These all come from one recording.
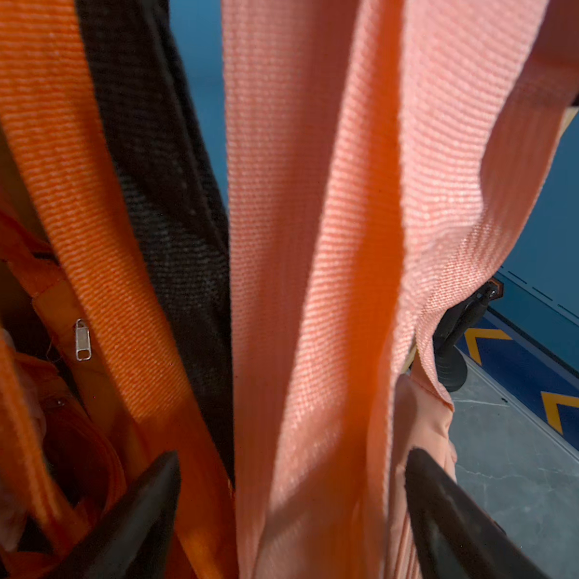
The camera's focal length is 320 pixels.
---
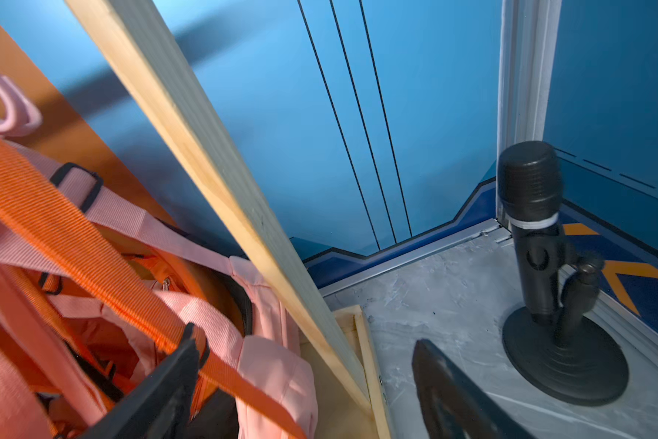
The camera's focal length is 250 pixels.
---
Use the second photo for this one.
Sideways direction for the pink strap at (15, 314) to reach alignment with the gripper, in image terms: right.
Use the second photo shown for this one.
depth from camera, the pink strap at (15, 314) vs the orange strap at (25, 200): farther
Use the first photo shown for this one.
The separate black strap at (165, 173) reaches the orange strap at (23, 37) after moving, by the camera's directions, 2 centimetres left, 2 centimetres up and 1 centimetre back.
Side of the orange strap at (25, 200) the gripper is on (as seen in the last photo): right
